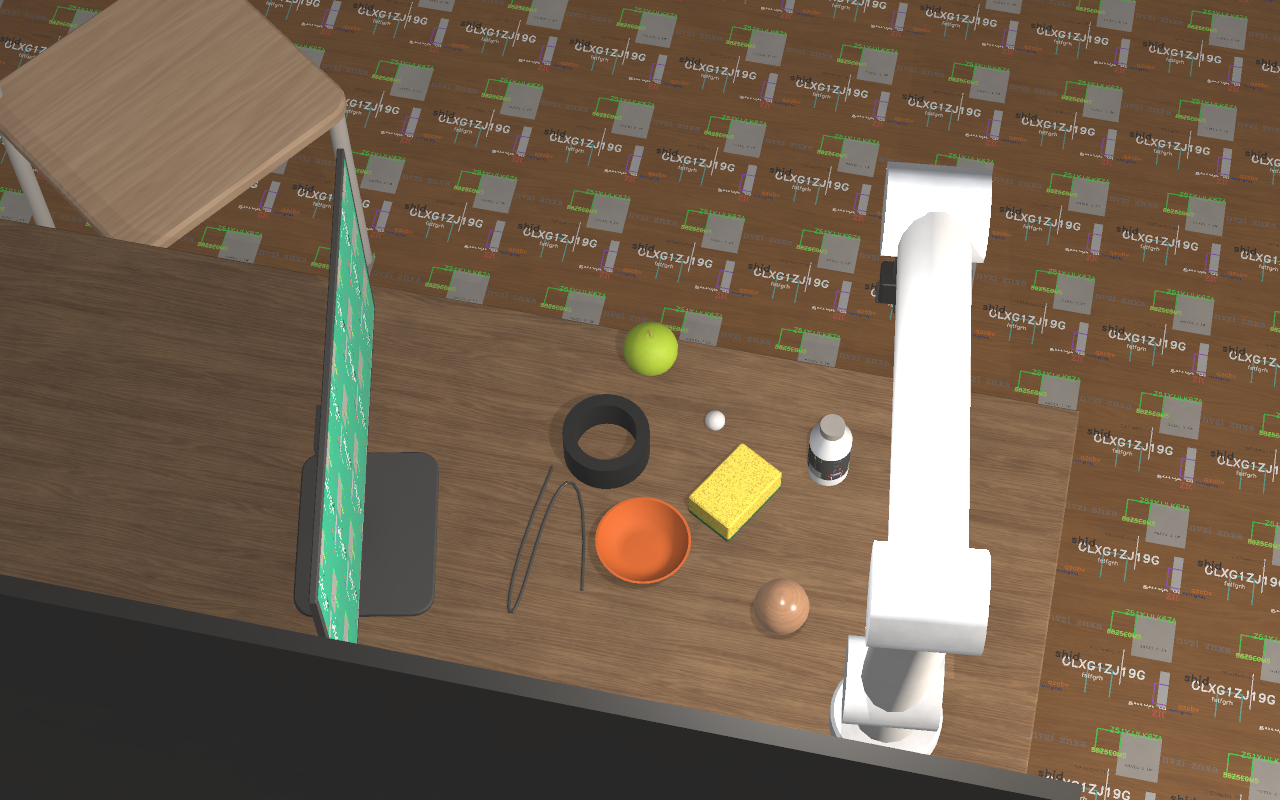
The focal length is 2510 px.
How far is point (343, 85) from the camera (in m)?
4.52
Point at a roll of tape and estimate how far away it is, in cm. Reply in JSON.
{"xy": [606, 414], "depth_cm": 311.7}
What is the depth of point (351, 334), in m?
2.88
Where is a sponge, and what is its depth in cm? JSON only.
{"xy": [734, 492], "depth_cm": 304.5}
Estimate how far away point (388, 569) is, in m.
3.03
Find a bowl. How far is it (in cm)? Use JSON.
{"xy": [643, 540], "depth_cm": 305.5}
